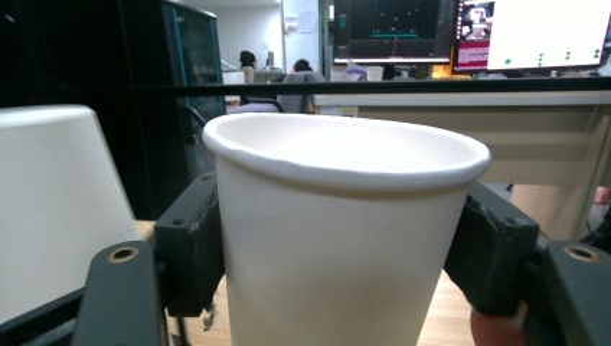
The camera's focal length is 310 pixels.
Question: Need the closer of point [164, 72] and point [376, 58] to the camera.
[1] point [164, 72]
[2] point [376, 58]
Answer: [1]

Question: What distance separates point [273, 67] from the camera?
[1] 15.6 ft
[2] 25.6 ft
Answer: [1]

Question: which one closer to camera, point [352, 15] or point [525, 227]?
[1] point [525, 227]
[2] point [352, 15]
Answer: [1]

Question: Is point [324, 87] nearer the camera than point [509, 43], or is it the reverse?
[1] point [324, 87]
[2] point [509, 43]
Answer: [1]

